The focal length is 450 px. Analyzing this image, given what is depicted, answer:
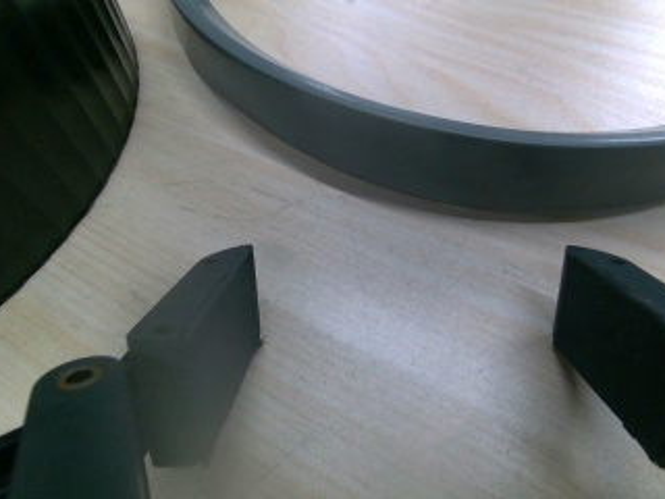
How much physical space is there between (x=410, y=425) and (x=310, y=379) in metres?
0.024

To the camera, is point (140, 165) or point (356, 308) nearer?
point (356, 308)

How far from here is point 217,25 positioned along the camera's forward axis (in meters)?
0.130

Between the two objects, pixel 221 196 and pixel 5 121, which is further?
pixel 221 196

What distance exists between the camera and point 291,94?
115 mm

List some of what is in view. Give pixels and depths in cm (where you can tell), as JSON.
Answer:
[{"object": "bucket", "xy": [11, 134], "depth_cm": 10.2}, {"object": "ring", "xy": [508, 156]}]

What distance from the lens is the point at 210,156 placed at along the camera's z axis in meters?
0.135

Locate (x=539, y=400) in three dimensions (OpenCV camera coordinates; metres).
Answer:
(0.045, 0.033, 0.096)

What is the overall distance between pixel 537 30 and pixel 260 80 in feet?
0.336

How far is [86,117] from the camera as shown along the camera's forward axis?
122 millimetres

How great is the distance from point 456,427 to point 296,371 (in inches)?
1.46

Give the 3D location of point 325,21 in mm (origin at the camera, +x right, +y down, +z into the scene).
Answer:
(-2, -82, 162)

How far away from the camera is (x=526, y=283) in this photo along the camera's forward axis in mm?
109

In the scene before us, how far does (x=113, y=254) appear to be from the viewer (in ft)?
0.399

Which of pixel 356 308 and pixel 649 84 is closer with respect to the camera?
pixel 356 308

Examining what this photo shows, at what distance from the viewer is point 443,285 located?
110 millimetres

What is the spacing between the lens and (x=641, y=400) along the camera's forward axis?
64mm

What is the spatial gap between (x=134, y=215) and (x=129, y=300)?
0.025m
